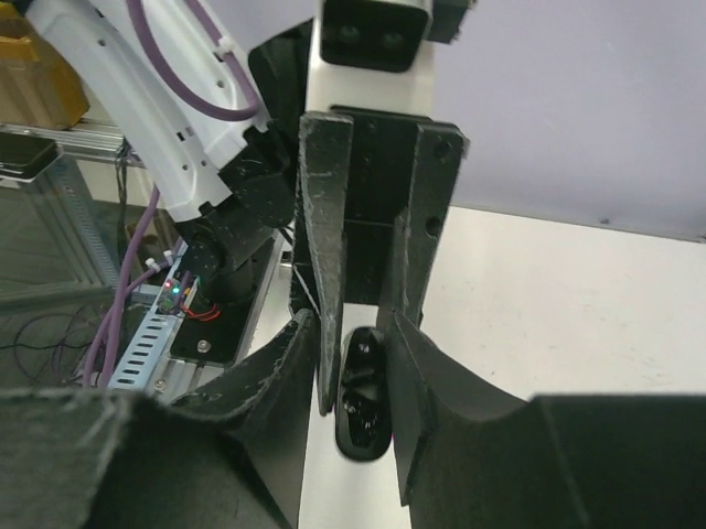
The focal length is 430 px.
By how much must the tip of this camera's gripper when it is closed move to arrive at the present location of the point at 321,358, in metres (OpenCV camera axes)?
(-0.012, 0.018, 0.020)

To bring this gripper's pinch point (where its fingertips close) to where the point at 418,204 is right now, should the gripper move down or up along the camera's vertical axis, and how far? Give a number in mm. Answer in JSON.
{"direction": "up", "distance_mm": 45}

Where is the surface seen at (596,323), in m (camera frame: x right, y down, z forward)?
(0.305, 0.071, 0.538)

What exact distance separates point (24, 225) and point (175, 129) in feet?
5.029

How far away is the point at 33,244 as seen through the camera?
1452 millimetres

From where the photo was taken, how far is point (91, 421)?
0.107 feet

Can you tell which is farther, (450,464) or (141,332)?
(141,332)

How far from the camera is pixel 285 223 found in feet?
1.077

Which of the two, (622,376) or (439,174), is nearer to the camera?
(439,174)

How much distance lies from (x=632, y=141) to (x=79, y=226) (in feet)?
3.247

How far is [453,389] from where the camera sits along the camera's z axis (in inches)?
3.18

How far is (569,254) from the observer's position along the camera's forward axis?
2.041ft

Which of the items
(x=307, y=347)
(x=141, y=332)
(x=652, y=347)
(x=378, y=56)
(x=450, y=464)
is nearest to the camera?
(x=450, y=464)

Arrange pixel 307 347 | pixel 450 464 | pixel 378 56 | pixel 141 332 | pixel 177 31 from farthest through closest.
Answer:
pixel 141 332 > pixel 177 31 > pixel 378 56 > pixel 307 347 > pixel 450 464

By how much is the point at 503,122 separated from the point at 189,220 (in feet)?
1.601

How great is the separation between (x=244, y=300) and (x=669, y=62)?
625 mm

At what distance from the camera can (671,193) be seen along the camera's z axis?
699 millimetres

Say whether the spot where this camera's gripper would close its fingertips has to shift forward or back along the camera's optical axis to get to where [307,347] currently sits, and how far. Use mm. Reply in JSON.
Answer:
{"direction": "back", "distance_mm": 32}

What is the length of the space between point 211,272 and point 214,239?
44 millimetres

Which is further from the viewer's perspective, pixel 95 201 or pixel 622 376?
pixel 95 201

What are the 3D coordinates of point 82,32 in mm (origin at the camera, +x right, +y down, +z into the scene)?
(-199, -172, 310)

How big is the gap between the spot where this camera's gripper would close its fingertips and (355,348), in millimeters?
14

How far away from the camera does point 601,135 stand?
64.2 centimetres

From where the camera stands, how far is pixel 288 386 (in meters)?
0.086

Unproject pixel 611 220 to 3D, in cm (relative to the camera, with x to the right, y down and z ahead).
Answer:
(45.5, -8.3, 75.4)

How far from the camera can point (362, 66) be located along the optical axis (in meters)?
0.189

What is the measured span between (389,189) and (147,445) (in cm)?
18.0
